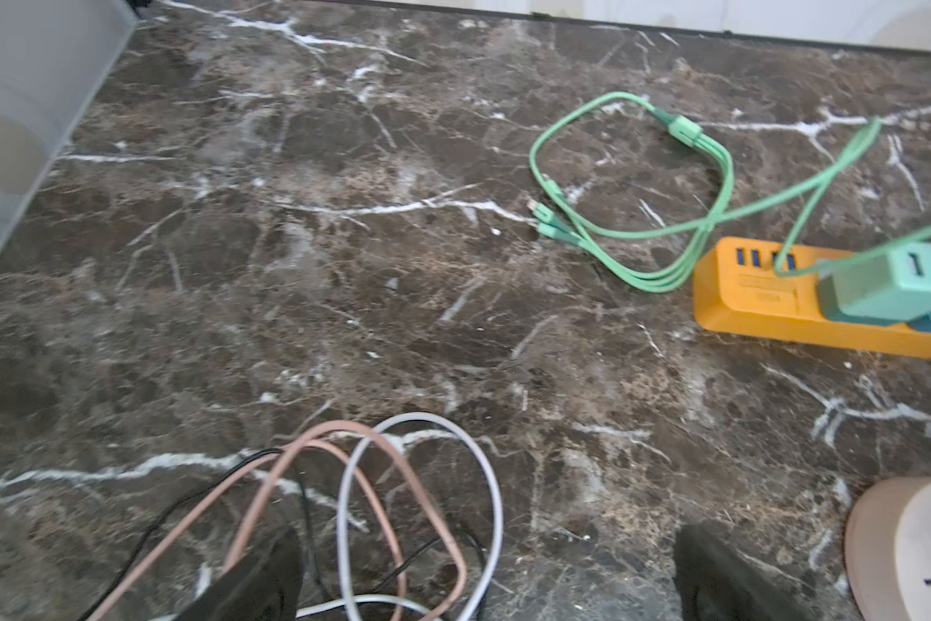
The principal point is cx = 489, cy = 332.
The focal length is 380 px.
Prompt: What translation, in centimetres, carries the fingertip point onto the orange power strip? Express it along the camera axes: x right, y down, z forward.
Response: (16.0, -7.1, 13.5)

